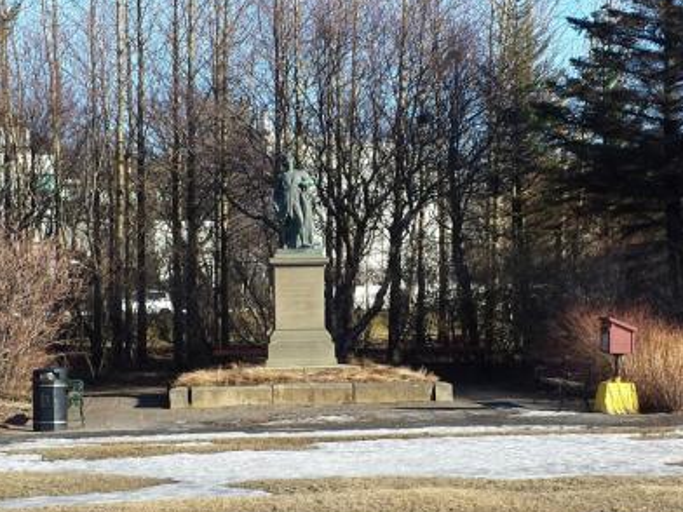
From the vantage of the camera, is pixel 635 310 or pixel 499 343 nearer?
pixel 635 310

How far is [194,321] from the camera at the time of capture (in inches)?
1456

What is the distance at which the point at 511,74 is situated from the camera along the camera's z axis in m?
38.9

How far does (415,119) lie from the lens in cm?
3713

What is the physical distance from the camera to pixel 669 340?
71.6 ft

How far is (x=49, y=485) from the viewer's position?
12484 millimetres

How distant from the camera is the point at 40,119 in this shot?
38.5 meters

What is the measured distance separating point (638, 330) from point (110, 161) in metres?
21.1

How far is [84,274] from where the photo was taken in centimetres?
3577

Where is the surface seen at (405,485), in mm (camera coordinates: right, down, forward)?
(607, 2196, 12081)

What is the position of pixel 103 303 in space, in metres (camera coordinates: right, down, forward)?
(-7.26, 1.47, 38.44)

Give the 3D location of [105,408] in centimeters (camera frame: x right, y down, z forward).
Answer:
(-449, 290, 2394)

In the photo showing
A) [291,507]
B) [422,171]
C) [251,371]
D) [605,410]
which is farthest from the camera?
[422,171]

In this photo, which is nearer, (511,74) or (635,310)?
(635,310)

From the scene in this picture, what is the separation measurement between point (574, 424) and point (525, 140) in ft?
68.0

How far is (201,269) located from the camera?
3869 cm

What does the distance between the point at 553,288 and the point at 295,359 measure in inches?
328

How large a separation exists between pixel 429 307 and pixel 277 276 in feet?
45.0

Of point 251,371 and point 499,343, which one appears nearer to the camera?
point 251,371

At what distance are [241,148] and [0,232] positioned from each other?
10.2 meters

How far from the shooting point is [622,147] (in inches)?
1302

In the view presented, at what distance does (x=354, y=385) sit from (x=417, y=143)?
14013 mm

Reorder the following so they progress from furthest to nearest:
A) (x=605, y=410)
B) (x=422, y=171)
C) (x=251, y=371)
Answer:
(x=422, y=171)
(x=251, y=371)
(x=605, y=410)
